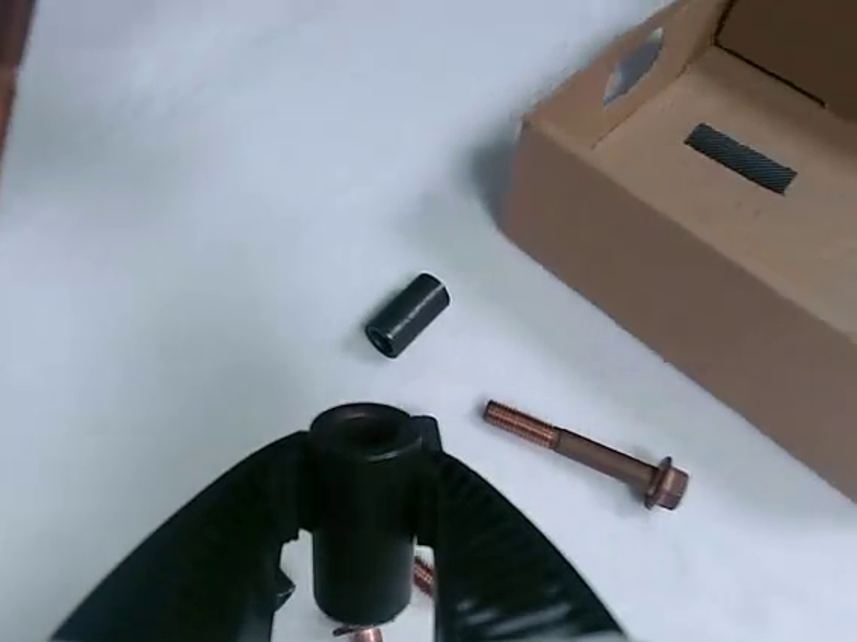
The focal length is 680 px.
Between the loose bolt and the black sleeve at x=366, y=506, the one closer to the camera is the black sleeve.
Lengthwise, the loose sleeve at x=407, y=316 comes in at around 3.7 cm.
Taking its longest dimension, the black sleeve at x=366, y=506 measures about 4.5 cm.
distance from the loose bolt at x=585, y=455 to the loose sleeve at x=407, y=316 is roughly 8.4 cm
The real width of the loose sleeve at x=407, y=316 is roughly 1.7 cm.
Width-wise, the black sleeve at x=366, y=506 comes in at 2.2 cm.
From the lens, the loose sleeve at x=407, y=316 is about 26.5 cm away.
